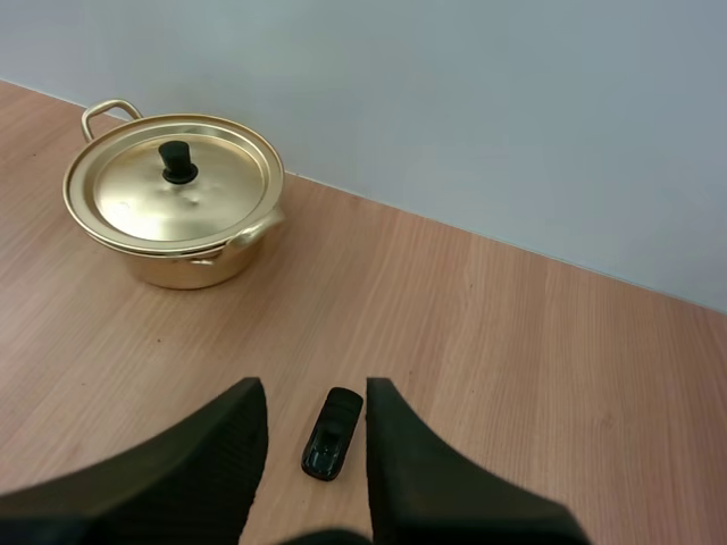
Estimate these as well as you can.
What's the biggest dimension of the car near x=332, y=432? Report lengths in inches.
It's about 2.6 inches long.
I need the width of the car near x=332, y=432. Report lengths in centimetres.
Best guess: 2.7 centimetres.
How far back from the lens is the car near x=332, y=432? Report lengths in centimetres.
Maybe 30.7 centimetres.
